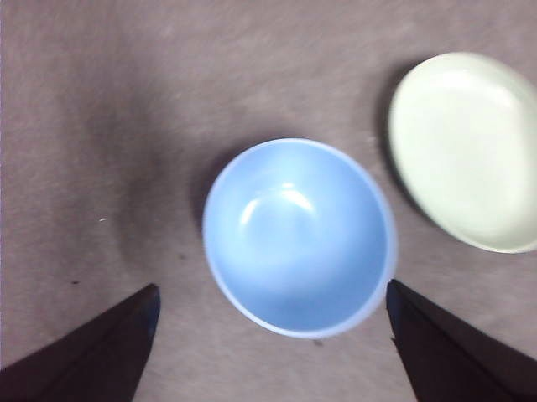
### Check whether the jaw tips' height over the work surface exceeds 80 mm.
Yes

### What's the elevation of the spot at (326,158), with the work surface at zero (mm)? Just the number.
47

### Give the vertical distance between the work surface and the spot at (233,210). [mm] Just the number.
19

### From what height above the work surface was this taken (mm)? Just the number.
300

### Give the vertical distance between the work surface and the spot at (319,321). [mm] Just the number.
43

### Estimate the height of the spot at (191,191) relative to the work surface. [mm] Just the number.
0

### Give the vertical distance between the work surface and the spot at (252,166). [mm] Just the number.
39

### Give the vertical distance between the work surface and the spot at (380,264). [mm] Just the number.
48

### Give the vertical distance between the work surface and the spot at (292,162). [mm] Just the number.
35

